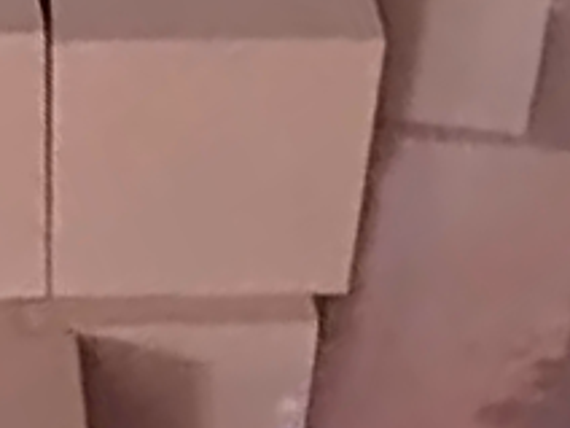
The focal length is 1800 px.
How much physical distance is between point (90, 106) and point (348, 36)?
0.089 metres

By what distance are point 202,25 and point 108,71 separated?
0.116ft

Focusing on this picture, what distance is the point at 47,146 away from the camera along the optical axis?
0.608 meters

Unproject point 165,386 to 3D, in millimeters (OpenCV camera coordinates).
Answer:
(-43, 62, 652)

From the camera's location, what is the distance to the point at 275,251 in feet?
2.130

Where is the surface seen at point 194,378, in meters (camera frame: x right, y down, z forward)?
(-0.033, 0.060, 0.656)

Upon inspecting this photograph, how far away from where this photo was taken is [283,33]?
0.598 meters

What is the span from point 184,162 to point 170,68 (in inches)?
1.51

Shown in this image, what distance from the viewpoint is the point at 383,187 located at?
74.0 cm

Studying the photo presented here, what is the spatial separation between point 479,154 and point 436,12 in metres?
0.065

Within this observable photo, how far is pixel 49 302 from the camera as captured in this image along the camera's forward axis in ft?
2.050

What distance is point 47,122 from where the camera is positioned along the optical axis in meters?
0.601

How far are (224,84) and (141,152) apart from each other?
1.48 inches

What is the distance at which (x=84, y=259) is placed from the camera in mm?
635

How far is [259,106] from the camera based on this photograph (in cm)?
61.4

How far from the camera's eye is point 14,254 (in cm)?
62.8

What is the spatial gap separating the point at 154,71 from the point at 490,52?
0.588 ft

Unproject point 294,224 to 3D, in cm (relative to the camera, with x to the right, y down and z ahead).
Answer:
(0.3, 0.4, 64.5)
